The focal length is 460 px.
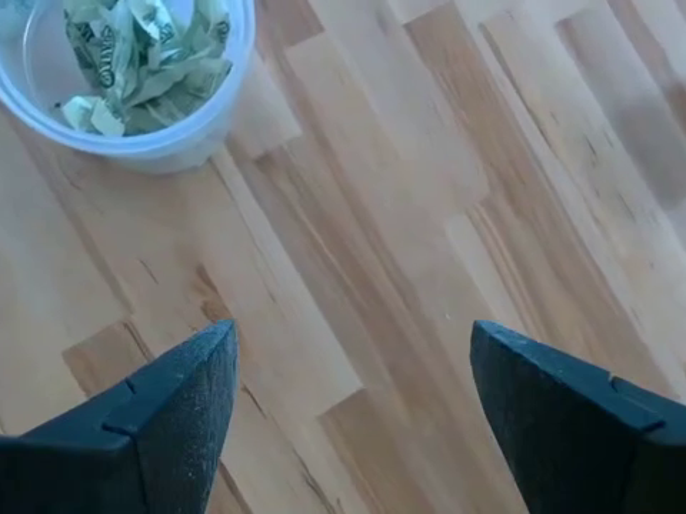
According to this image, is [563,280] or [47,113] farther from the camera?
[563,280]

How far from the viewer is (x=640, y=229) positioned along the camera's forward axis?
30.6cm

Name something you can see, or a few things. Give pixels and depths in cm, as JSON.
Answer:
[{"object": "cup", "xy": [109, 72], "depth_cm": 19.3}]

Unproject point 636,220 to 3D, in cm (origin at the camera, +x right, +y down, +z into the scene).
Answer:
(18.7, -2.3, 30.6)

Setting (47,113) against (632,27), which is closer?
(47,113)

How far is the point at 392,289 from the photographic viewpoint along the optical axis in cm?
27.4

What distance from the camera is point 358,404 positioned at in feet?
0.869

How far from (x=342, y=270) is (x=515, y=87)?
6.34 inches

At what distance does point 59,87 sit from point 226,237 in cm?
10.8

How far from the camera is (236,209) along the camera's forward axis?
0.861ft

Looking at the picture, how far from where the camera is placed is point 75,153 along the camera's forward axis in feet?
0.818

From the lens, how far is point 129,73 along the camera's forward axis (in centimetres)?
19.5

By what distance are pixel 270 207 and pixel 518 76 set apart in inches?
7.02

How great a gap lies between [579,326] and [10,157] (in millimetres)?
345

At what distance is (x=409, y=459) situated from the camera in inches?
10.52

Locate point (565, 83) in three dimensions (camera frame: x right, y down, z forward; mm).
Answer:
(142, -112, 306)

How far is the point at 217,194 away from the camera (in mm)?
261

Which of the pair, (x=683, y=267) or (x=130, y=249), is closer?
(x=130, y=249)
